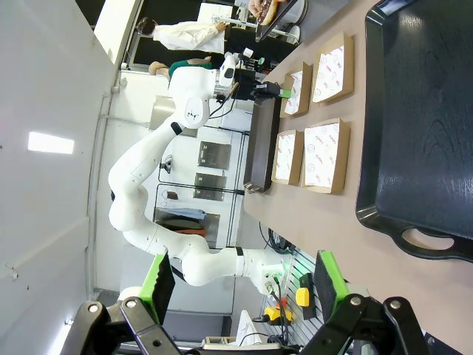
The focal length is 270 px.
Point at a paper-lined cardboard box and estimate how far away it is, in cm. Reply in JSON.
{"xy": [290, 143], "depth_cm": 70.8}
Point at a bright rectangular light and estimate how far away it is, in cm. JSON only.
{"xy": [40, 142], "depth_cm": 209.9}
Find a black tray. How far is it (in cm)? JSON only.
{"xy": [416, 179], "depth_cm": 30.7}
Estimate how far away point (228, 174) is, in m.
4.360
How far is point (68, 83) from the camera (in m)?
2.468
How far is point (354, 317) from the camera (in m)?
0.082
